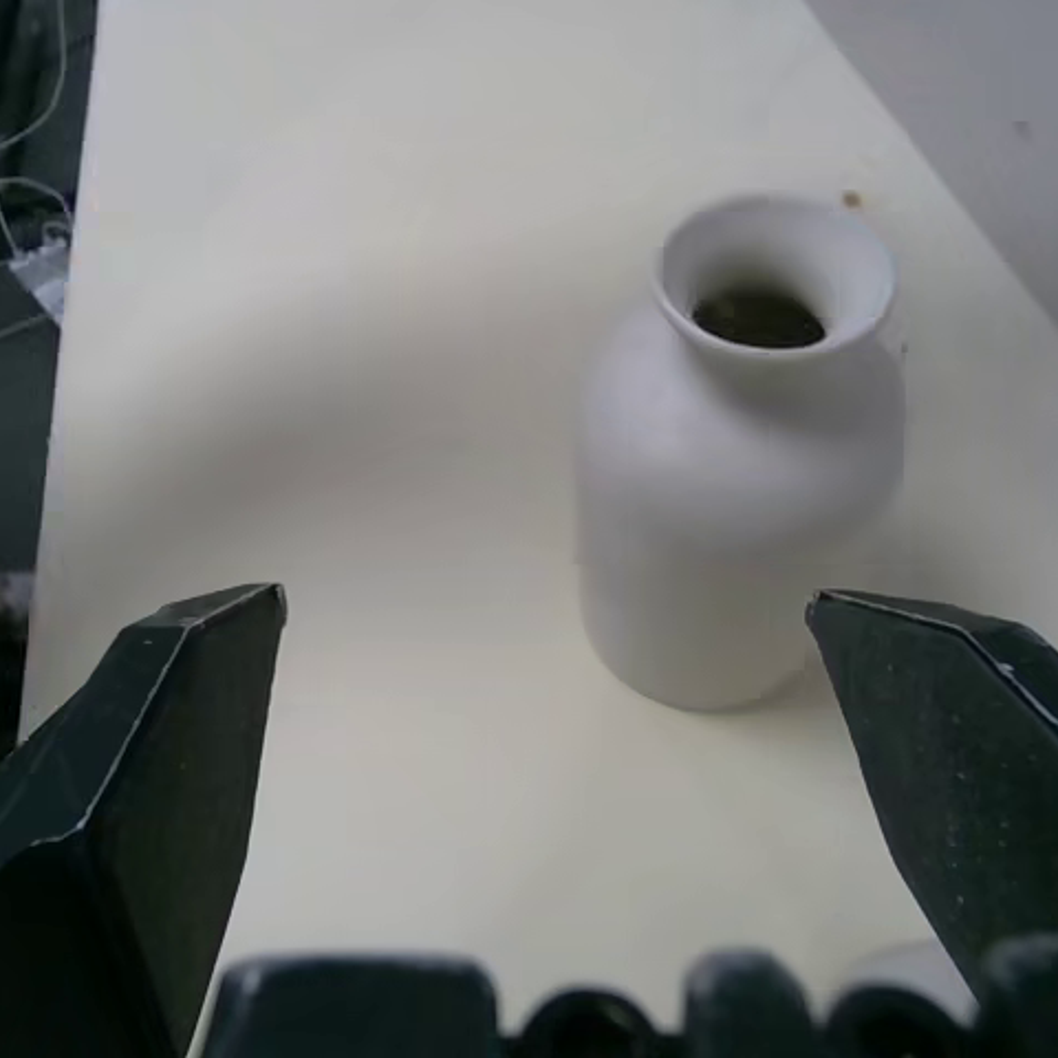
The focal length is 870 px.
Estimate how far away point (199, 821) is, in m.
0.074
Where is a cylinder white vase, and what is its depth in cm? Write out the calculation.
Position in the image: (739, 468)
Opposite edges: (578, 452), (902, 452)
Span in the image = 902 - 578 = 324 px
Real span ~ 7.6 cm
Depth = focal length * real span / span in the image = 870 * 7.6 / 324 = 20.4 cm
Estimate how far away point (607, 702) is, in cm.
28.2
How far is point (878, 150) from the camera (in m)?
0.421
